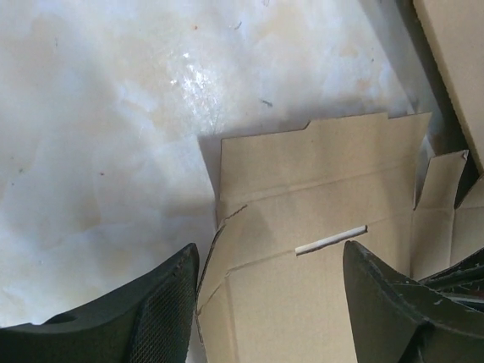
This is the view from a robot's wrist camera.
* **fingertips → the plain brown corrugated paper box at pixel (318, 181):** 5.3 centimetres
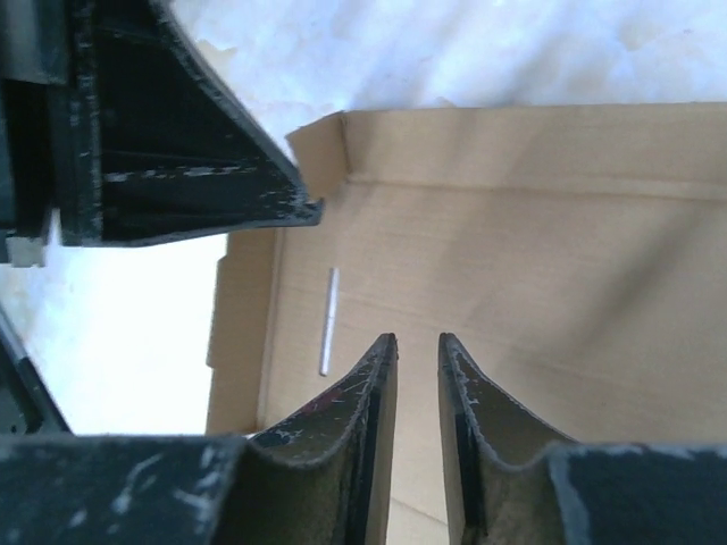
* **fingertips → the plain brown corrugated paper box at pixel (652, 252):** 8.6 centimetres
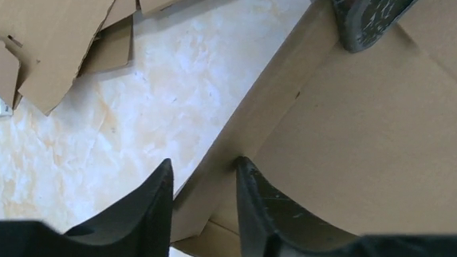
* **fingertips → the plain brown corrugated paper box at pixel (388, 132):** 9.1 centimetres
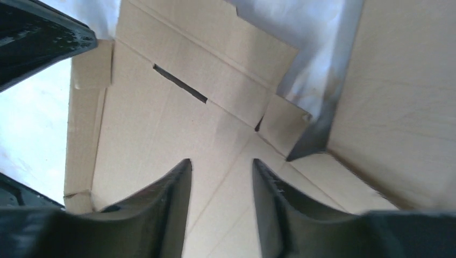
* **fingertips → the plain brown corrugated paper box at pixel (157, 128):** 8.6 centimetres
